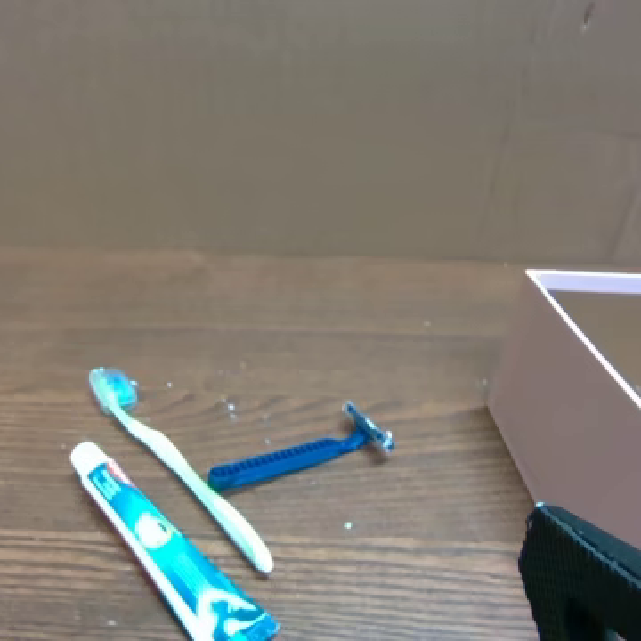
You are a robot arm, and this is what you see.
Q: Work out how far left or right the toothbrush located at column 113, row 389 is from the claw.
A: The lateral move that lines the hand up with the toothbrush located at column 113, row 389 is 8.7cm left.
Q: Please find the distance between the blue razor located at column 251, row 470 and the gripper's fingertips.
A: The Euclidean distance from the gripper fingertips to the blue razor located at column 251, row 470 is 23.6cm.
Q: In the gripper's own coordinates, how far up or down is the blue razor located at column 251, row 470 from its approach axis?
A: The up/down offset of the blue razor located at column 251, row 470 from the tool axis, in gripper coordinates, is 14.6cm down.
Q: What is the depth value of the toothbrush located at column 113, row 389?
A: The photo places the toothbrush located at column 113, row 389 at a depth of 38.3cm.
